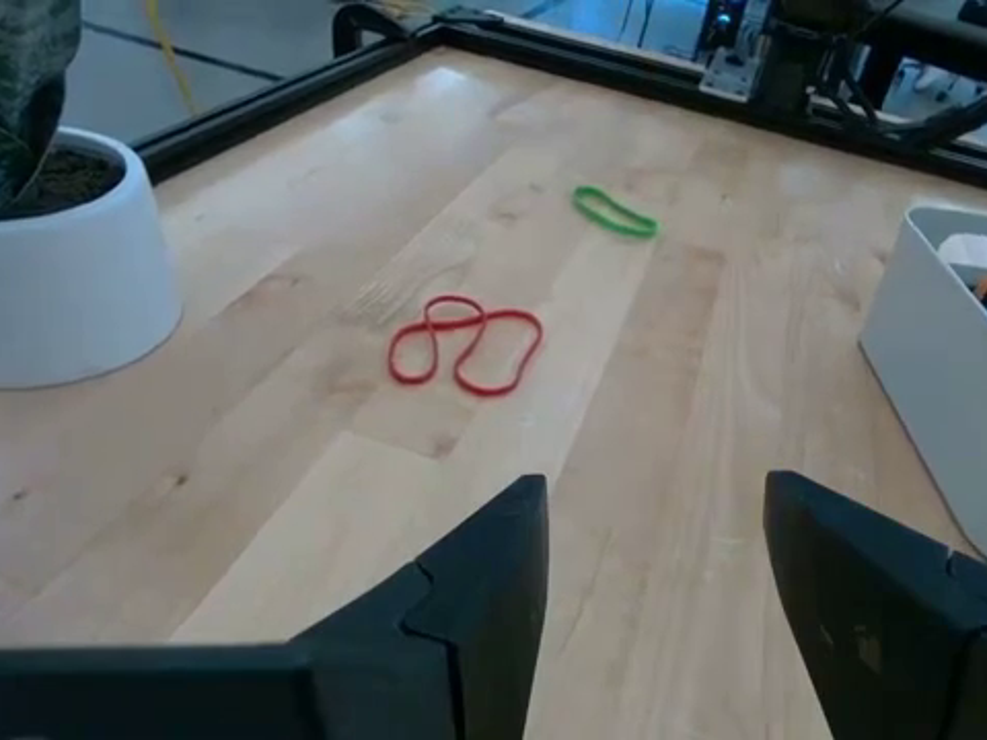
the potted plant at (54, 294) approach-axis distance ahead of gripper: 151 mm.
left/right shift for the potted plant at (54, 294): Left by 216 mm.
